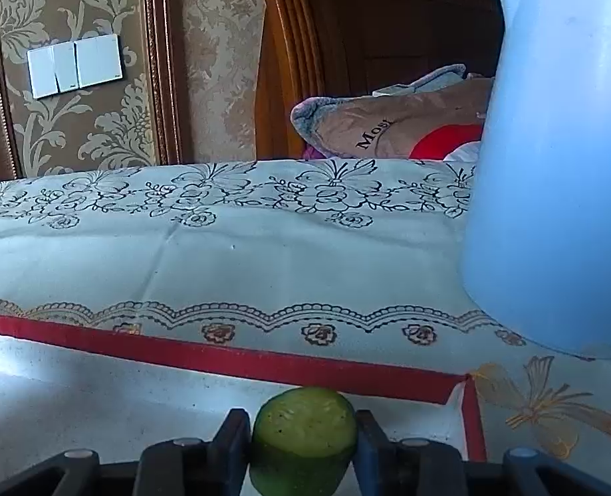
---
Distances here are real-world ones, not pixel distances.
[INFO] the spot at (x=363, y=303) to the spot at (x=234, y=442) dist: 18.3 centimetres
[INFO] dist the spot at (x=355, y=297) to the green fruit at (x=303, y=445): 17.4 centimetres
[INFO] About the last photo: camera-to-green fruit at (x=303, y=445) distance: 11.8 centimetres
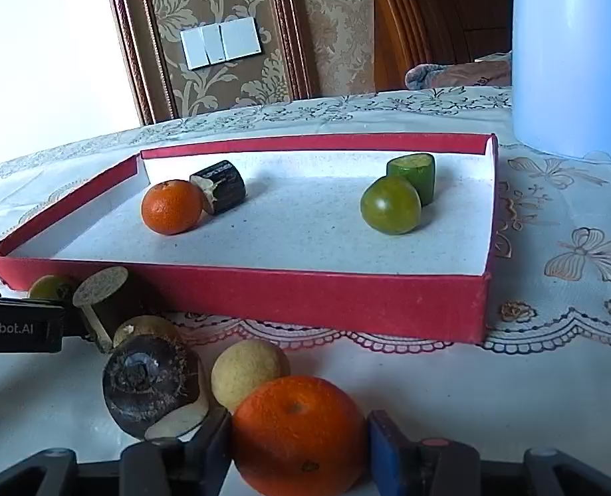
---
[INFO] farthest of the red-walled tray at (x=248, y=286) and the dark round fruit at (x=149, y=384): the red-walled tray
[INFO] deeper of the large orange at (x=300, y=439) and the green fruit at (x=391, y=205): the green fruit
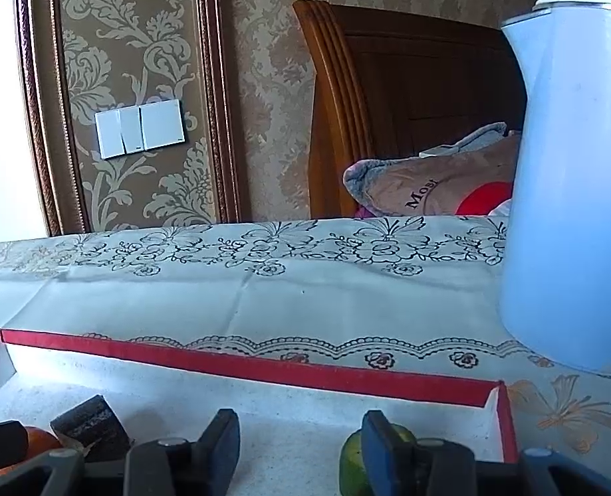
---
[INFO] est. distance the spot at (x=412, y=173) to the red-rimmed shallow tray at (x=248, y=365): 87.0 centimetres
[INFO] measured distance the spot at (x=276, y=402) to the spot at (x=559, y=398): 16.1 centimetres
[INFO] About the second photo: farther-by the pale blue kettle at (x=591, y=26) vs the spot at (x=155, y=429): 15.6 centimetres
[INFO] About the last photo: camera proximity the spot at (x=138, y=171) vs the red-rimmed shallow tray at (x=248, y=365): the red-rimmed shallow tray at (x=248, y=365)
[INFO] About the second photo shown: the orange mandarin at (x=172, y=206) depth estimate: 33.2 centimetres
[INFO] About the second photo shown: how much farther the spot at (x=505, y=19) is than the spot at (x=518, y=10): 99.2 centimetres
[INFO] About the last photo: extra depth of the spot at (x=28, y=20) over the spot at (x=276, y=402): 46.2 centimetres
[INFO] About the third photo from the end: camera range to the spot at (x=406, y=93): 122.4 centimetres
